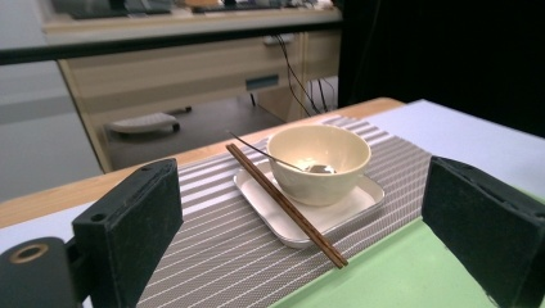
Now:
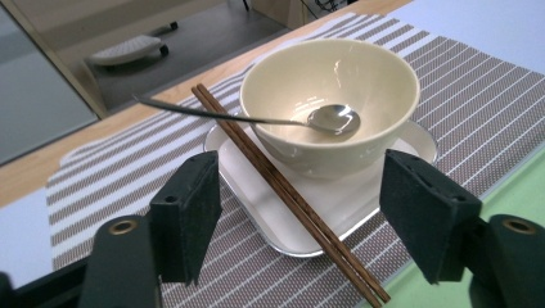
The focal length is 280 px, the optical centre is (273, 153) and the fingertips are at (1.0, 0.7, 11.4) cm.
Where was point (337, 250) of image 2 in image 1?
[319, 238]
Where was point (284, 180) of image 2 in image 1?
[287, 201]
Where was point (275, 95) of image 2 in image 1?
[287, 153]
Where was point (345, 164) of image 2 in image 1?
[327, 194]
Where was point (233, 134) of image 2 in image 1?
[255, 174]
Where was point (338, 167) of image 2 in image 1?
[323, 195]
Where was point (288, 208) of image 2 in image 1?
[289, 216]
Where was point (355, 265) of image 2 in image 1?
[328, 245]
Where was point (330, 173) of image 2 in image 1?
[318, 201]
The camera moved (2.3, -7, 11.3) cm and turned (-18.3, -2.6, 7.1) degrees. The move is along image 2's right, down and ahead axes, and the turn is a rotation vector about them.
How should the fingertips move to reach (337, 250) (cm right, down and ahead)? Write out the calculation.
In image 1: (319, 238)
Lens distortion: small
Corrected for the turn = (319, 238) rotated by (18.3, 2.6, -7.1) degrees = (335, 140)
Parallax in y = 140 - 250 = -110 px
Pixels from centre = 140 - 153 = -13 px
Depth = (focal length · move down - pixels from centre · move ahead) / parallax = (280 · (-7) - (-13) · 11.3) / (-110) = (-1960 - (-146.9)) / (-110) = -1813.1 / (-110) = 16.5 cm
Right of the camera = (x - centre x) · depth / focal length = (337 - 273) · 16.5 / 280 = 3.8 cm
Down from the camera = (y - centre y) · depth / focal length = (250 - 153) · 16.5 / 280 = 5.7 cm
Offset = (right, down, depth) - fingertips = (3.8, 5.7, 16.5) - (1.0, 0.7, 11.4) = (2.8, 5.0, 5.1) cm
Is that point where the fingertips would close? no
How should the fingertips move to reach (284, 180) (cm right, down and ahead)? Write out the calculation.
In image 1: (287, 201)
Lens distortion: small
Corrected for the turn = (287, 201) rotated by (18.3, 2.6, -7.1) degrees = (300, 108)
Parallax in y = 108 - 180 = -72 px
Pixels from centre = 108 - 153 = -45 px
Depth = (focal length · move down - pixels from centre · move ahead) / parallax = (280 · (-7) - (-45) · 11.3) / (-72) = (-1960 - (-508.5)) / (-72) = -1451.5 / (-72) = 20.2 cm
Right of the camera = (x - centre x) · depth / focal length = (284 - 273) · 20.2 / 280 = 0.8 cm
Down from the camera = (y - centre y) · depth / focal length = (180 - 153) · 20.2 / 280 = 1.9 cm
Offset = (right, down, depth) - fingertips = (0.8, 1.9, 20.2) - (1.0, 0.7, 11.4) = (-0.2, 1.2, 8.8) cm
Is that point where the fingertips would close? no
